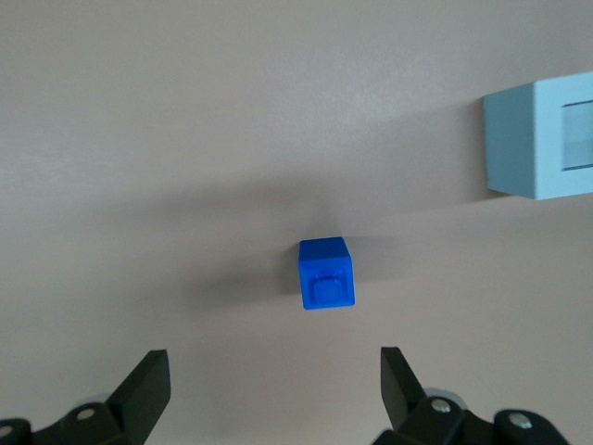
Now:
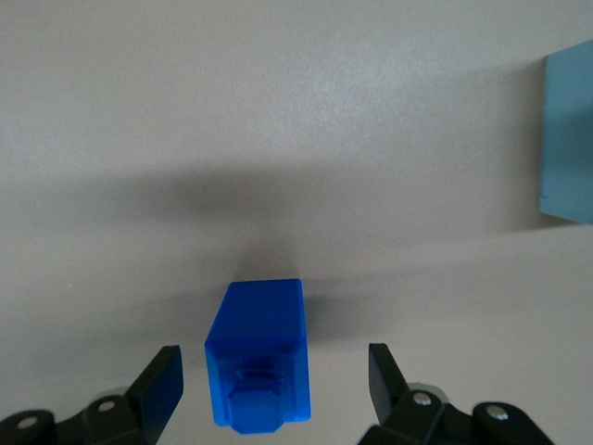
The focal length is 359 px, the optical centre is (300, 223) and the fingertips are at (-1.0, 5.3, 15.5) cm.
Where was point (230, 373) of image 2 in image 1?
[312, 277]
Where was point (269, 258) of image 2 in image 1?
[323, 225]
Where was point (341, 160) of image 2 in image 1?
[364, 164]
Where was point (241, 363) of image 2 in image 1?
[317, 272]
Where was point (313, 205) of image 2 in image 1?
[348, 191]
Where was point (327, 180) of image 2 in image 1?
[356, 176]
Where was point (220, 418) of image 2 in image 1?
[307, 303]
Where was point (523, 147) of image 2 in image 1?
[475, 151]
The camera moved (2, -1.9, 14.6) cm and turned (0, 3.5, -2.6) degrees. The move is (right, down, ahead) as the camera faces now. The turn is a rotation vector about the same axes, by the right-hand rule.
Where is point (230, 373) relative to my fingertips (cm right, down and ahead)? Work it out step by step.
Same point in image 1: (312, 277)
Lens distortion: small
Corrected for the turn = (312, 277) rotated by (0, -3.5, 2.6) degrees = (288, 277)
Shift in y = 277 - 373 = -96 px
Pixels from centre = 277 - 223 = 54 px
Depth = (focal length * move down - pixels from centre * move ahead) / shift = (359 * (-1.9) - 54 * 14.6) / (-96) = (-682.1 - 788.4) / (-96) = -1470.5 / (-96) = 15.3 cm
Right of the camera = (x - centre x) * depth / focal length = (230 - 300) * 15.3 / 359 = -3.0 cm
Down from the camera = (y - centre y) * depth / focal length = (373 - 223) * 15.3 / 359 = 6.4 cm
Offset = (right, down, depth) - fingertips = (-3.0, 6.4, 15.3) - (-1.0, 5.3, 15.5) = (-2.0, 1.1, -0.2) cm
Would the fingertips close on that exact spot? maybe
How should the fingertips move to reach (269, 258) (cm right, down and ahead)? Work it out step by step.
Same point in image 1: (323, 225)
Lens distortion: small
Corrected for the turn = (323, 225) rotated by (0, -3.5, 2.6) degrees = (301, 226)
Shift in x = 301 - 269 = 32 px
Pixels from centre = 301 - 300 = 1 px
Depth = (focal length * move right - pixels from centre * move ahead) / shift = (359 * 2 - 1 * 14.6) / 32 = (718 - 14.6) / 32 = 703.4 / 32 = 22.0 cm
Right of the camera = (x - centre x) * depth / focal length = (269 - 300) * 22.0 / 359 = -1.9 cm
Down from the camera = (y - centre y) * depth / focal length = (258 - 223) * 22.0 / 359 = 2.1 cm
Offset = (right, down, depth) - fingertips = (-1.9, 2.1, 22.0) - (-1.0, 5.3, 15.5) = (-0.9, -3.2, 6.5) cm
Would the fingertips close on that exact spot? no
